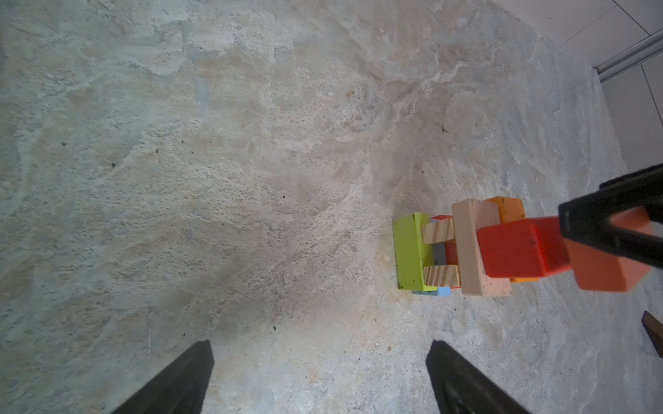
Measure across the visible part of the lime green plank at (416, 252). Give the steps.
Physical size: about 3.1 cm
Edges: (395, 255), (431, 251)
Size in pixels = sqrt((431 - 395)^2 + (255 - 251)^2) = 36 px
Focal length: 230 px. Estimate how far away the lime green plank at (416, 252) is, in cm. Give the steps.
Depth = focal length * physical size / size in pixels = 230 * 3.1 / 36 = 19.8 cm
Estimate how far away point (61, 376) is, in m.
0.120
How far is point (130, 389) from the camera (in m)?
0.129
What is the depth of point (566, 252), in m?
0.123
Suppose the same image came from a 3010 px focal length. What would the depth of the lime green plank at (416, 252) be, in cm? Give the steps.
Depth = focal length * physical size / size in pixels = 3010 * 3.1 / 36 = 259.2 cm
